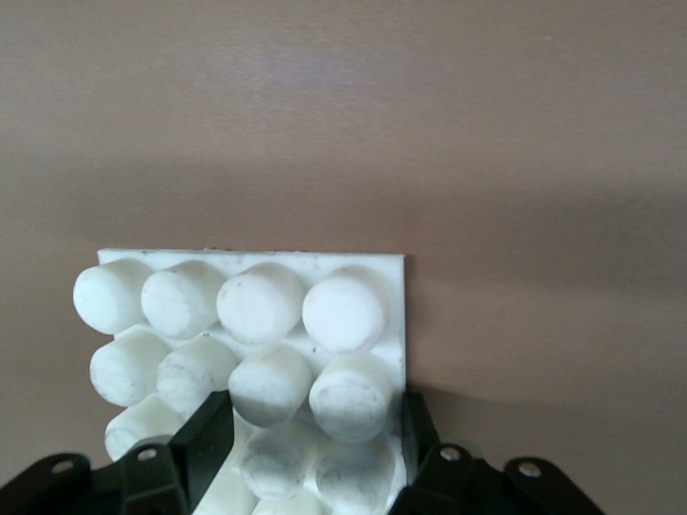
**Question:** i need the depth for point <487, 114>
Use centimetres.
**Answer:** Roughly 12.6 cm.

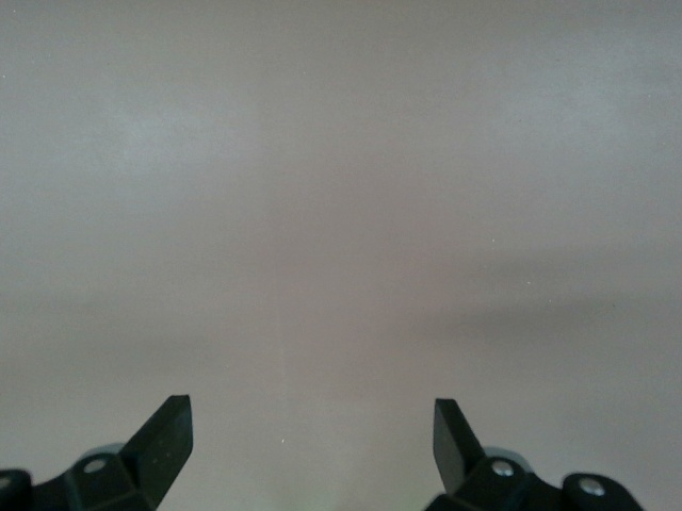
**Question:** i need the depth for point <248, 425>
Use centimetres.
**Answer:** Roughly 61.6 cm.

